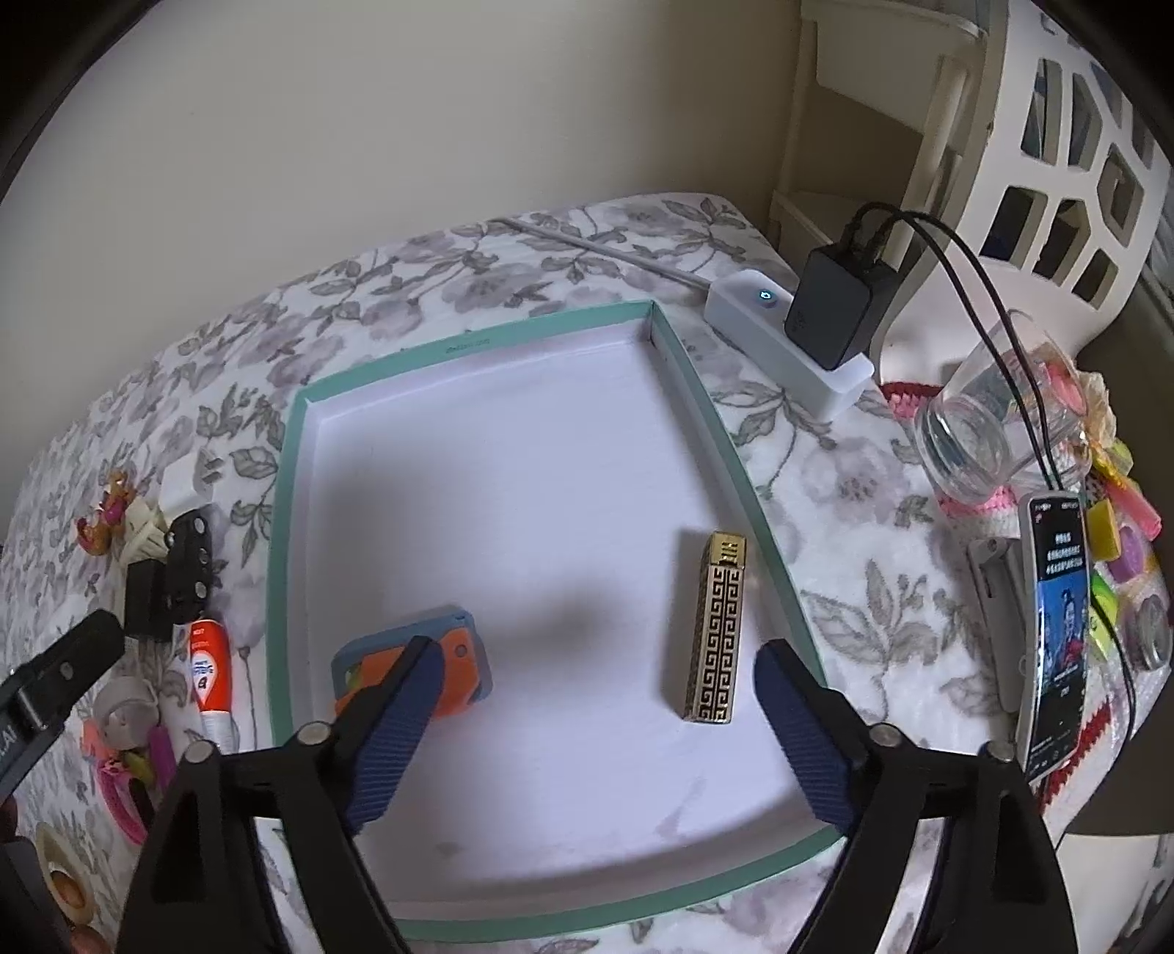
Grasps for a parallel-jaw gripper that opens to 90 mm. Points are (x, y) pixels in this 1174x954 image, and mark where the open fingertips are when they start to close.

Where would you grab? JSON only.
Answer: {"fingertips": [[669, 627], [754, 637]]}

